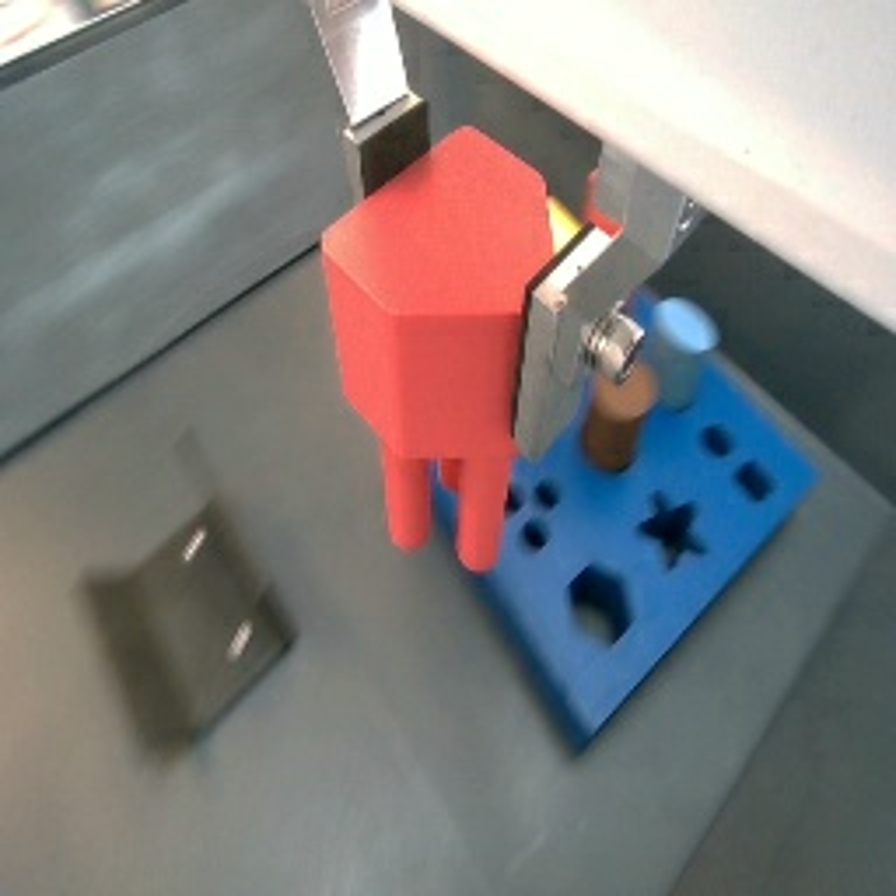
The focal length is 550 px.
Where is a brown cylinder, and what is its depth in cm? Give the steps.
Position in the image: (614, 418)
Endpoints: (591, 406), (637, 422)
Apparent size = √((637 - 591)² + (422 - 406)²) = 49 px
Actual size ≈ 3.1 cm
Distance from the camera = focal length × actual size / apparent size = 550 × 3.1 / 49 = 34.8 cm
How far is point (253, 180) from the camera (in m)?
0.549
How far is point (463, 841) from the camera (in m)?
0.346
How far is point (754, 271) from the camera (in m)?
0.456
